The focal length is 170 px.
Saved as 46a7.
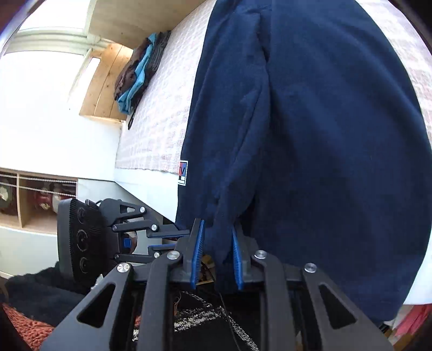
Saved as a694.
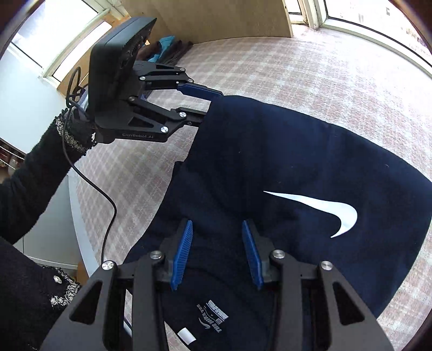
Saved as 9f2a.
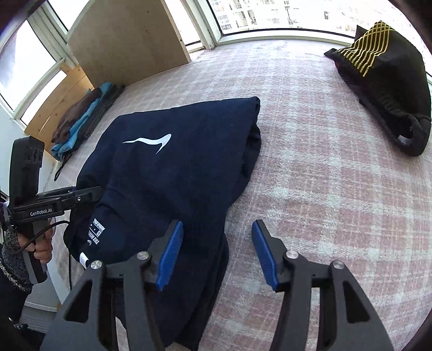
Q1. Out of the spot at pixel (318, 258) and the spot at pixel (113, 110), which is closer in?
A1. The spot at pixel (318, 258)

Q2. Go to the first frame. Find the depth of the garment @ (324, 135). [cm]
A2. Approx. 10.1 cm

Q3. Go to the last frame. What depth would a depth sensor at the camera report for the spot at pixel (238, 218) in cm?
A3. Approx. 13.6 cm

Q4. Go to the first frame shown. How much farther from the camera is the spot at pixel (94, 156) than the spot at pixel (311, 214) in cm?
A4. Approx. 57.9 cm

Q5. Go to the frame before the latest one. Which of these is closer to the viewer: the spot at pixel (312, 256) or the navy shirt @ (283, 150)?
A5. The spot at pixel (312, 256)

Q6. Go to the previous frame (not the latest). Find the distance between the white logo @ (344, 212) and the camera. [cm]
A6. Approx. 10.8 cm

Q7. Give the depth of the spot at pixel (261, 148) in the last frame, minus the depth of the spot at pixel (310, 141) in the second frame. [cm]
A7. 3.6 cm

